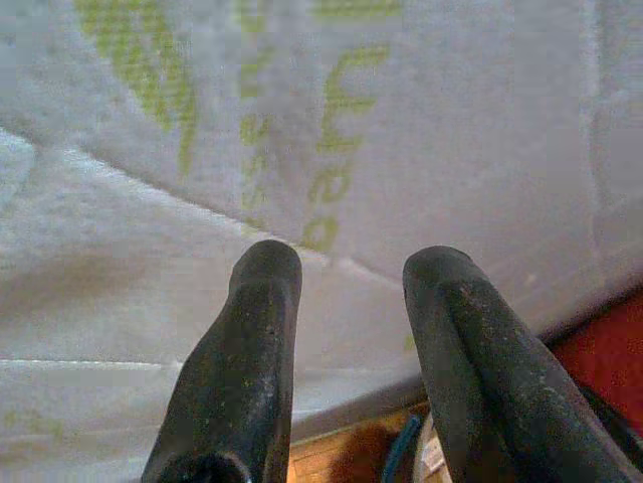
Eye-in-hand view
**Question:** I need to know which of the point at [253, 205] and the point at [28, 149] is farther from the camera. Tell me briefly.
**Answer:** The point at [253, 205] is further away.

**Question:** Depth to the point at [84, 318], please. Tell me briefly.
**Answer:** Close to 145 mm.

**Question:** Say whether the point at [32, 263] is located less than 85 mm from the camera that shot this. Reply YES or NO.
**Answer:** NO

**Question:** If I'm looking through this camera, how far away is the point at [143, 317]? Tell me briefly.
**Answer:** About 157 mm.

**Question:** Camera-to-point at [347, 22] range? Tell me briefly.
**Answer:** That's 90 mm.

